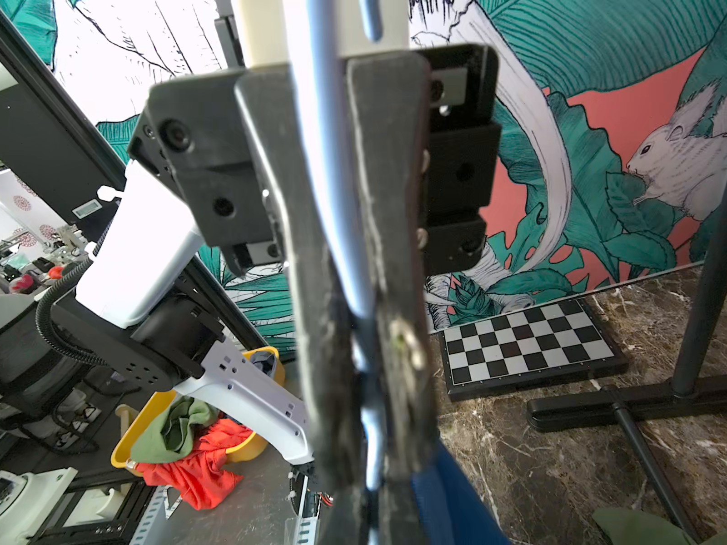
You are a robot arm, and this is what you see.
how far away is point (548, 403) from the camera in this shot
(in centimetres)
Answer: 45.0 centimeters
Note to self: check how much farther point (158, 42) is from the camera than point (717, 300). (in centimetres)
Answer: 14.6 centimeters
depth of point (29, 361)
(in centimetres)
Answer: 192.0 centimeters
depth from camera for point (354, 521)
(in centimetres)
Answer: 6.4 centimeters
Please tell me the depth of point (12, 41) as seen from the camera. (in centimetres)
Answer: 45.0 centimeters
